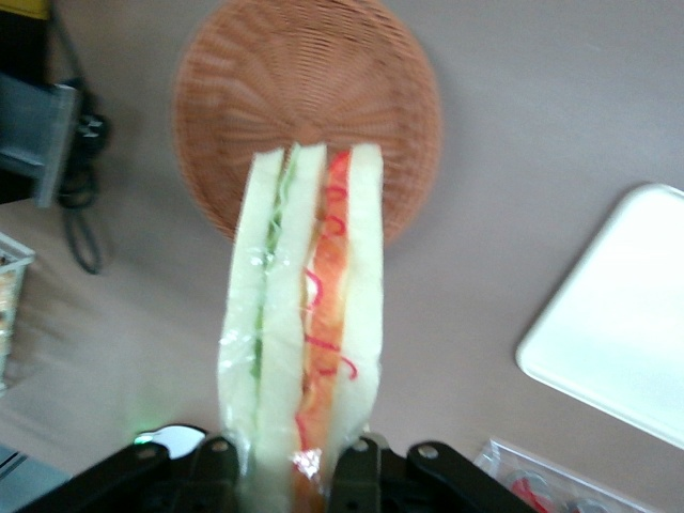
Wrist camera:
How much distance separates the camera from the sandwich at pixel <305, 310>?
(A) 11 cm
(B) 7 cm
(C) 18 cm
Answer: A
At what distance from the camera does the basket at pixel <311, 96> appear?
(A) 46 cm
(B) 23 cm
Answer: A
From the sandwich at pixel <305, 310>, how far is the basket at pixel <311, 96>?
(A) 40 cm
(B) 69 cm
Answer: A
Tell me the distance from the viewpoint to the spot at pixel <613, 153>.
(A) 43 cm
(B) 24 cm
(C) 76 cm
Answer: A
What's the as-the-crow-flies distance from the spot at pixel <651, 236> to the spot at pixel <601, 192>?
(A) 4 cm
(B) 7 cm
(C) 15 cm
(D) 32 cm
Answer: B
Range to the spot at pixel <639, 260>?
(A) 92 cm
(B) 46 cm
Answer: B
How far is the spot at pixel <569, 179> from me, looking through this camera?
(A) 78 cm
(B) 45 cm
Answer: B
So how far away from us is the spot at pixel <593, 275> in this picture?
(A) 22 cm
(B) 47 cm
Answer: B
